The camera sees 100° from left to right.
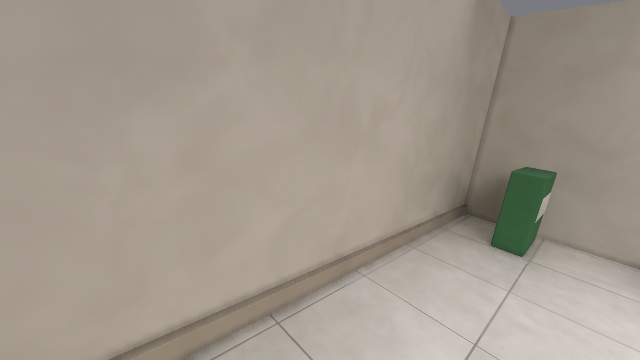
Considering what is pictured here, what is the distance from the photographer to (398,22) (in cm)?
135.2

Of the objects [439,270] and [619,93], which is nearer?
[439,270]

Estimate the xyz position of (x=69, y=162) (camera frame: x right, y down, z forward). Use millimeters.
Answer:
(-599, -42, 641)

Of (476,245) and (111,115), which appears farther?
(476,245)

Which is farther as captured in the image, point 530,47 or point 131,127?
point 530,47

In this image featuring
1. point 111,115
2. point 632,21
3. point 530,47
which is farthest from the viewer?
point 530,47

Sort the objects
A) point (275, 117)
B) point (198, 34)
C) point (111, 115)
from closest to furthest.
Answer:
1. point (111, 115)
2. point (198, 34)
3. point (275, 117)

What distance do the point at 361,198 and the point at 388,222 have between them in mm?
412

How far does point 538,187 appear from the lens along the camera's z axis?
6.184 ft

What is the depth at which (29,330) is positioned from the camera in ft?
2.194

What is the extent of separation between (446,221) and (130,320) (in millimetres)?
2429

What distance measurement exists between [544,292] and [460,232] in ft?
2.613

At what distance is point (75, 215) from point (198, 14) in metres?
0.620

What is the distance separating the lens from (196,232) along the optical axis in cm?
90.2

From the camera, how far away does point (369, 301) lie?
1.344m

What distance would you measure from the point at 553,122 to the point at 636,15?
821mm

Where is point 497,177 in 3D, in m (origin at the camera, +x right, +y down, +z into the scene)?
(1.734, -0.024, 2.618)

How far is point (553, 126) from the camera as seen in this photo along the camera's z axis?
2.285 m

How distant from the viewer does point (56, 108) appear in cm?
60.4

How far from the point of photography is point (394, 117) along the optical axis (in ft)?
5.061

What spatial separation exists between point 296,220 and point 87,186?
2.421 ft

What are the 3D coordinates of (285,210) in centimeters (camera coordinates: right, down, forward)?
(-14.8, 13.1, 115.0)

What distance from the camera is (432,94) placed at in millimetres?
1783
